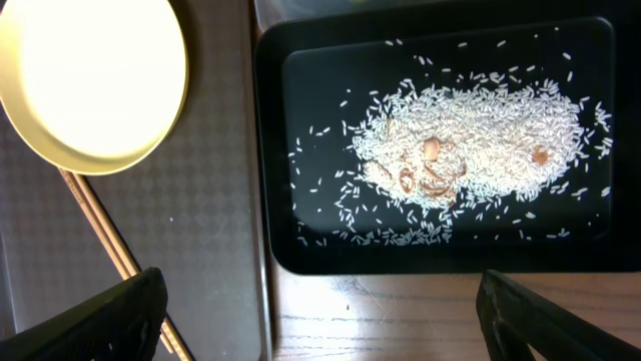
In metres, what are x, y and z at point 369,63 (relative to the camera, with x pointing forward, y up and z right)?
(0.261, 0.092, 0.041)

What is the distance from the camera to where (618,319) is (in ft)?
0.848

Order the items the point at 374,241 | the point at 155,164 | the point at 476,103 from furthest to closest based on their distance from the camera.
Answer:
the point at 155,164
the point at 374,241
the point at 476,103

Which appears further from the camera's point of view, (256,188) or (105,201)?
(105,201)

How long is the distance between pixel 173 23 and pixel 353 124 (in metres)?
0.171

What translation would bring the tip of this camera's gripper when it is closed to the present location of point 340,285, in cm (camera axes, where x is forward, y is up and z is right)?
(19.4, -6.0, 2.0)

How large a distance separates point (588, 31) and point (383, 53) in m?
0.148

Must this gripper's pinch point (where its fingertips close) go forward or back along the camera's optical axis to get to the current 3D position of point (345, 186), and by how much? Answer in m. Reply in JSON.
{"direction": "forward", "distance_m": 0.180}

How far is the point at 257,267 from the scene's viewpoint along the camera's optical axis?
11.60 inches

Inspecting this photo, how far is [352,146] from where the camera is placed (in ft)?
0.886

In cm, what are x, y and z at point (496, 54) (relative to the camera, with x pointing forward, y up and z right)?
(24.6, 9.5, 13.6)

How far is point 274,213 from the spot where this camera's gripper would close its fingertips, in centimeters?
17.5

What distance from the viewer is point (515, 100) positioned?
0.810 ft

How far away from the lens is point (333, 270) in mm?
254

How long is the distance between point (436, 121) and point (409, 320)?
0.172 meters

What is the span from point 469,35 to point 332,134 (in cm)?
13.0

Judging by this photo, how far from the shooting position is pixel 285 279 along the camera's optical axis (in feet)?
0.968

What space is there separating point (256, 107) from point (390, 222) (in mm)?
143

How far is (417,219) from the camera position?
26.9 centimetres

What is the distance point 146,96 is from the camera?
0.949 ft

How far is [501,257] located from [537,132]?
100 mm

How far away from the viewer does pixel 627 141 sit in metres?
0.235

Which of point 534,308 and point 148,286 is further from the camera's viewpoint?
point 148,286

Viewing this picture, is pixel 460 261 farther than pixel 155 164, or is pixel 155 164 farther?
pixel 155 164

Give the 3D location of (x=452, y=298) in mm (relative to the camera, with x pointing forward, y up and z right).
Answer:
(277, -102, 115)

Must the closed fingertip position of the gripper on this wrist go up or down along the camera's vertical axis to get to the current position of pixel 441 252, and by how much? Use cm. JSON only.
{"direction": "down", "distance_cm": 2.5}

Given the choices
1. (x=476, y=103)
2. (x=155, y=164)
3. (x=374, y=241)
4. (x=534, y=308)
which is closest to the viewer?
(x=534, y=308)
